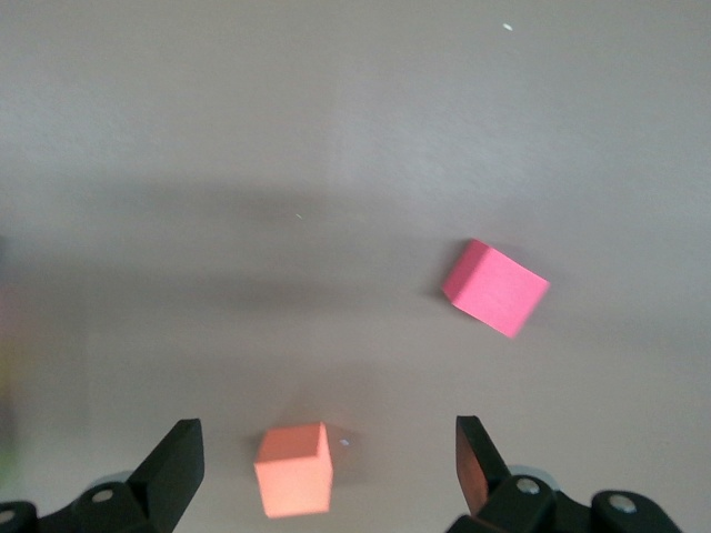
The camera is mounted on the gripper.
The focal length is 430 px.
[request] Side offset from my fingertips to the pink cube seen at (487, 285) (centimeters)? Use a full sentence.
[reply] The side-to-side move that centers the gripper on the pink cube seen at (487, 285) is 12.4cm to the right.
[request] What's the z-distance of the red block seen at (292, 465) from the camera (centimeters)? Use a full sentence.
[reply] As far as I can tell, the red block seen at (292, 465) is 40.6cm from the camera.
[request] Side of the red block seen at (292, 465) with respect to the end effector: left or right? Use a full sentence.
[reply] The red block seen at (292, 465) lies to the gripper's left.
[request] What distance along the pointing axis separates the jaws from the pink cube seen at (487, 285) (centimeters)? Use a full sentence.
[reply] Ignoring sideways offset, the pink cube seen at (487, 285) is ahead of the fingertips along the gripper's axis by 21.1cm.
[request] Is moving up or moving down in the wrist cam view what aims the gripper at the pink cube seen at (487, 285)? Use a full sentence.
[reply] The gripper, to aim squarely at the pink cube seen at (487, 285), must move in the image up.
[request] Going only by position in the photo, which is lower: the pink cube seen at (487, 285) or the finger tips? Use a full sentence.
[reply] In the photo, the finger tips appear lower than the pink cube seen at (487, 285).
